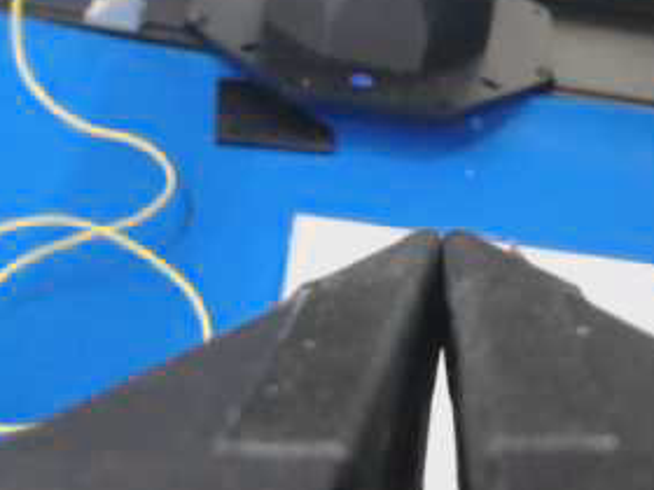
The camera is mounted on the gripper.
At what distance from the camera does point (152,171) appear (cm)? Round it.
67 cm
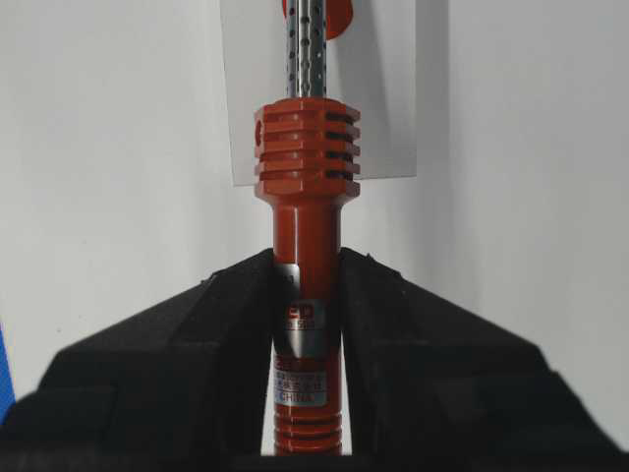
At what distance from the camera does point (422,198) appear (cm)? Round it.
21 cm
